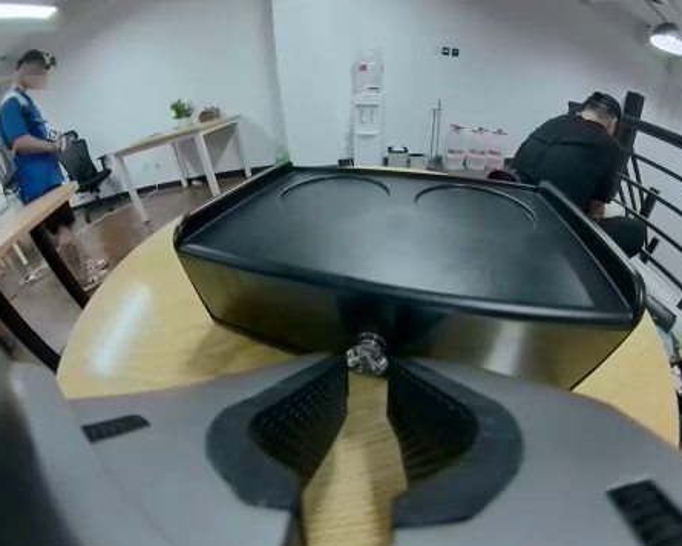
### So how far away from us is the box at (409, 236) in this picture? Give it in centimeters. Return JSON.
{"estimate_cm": 11.1}

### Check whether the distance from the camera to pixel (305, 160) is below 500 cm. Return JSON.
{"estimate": true}

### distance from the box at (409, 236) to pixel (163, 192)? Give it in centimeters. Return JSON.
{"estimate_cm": 353.1}

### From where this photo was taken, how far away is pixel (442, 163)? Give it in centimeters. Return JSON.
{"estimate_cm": 242.4}

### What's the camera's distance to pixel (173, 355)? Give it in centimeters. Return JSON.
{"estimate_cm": 14.4}

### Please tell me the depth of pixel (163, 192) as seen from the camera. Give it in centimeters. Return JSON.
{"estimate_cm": 254.0}

